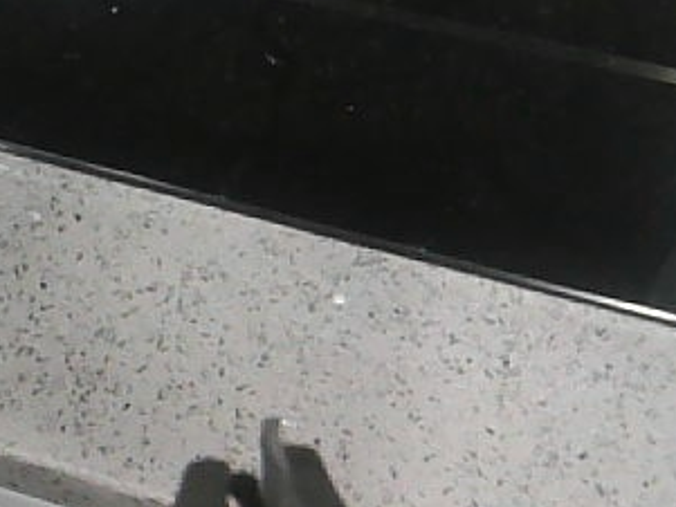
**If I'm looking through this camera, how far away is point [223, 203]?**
About 31.6 cm

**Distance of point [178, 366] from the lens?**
About 29.4 cm

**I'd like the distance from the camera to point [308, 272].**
About 31.0 cm

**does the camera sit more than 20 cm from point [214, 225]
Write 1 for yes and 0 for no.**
1

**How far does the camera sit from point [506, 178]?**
About 32.2 cm

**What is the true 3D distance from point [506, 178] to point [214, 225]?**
About 8.5 cm

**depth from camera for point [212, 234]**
About 31.3 cm

